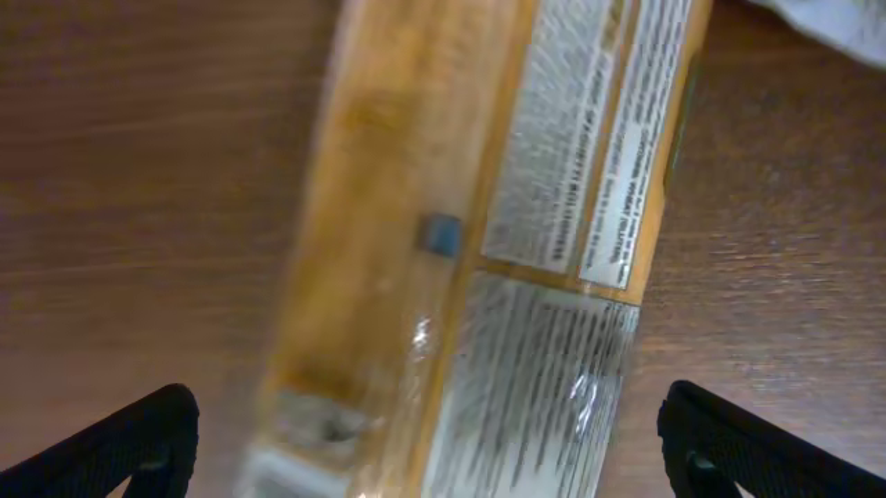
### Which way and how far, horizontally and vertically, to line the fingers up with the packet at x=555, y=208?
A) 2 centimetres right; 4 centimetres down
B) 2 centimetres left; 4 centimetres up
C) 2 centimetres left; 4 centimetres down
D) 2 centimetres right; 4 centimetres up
D

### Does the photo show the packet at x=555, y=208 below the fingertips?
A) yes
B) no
B

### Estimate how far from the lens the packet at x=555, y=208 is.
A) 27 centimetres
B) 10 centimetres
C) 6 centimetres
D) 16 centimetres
B

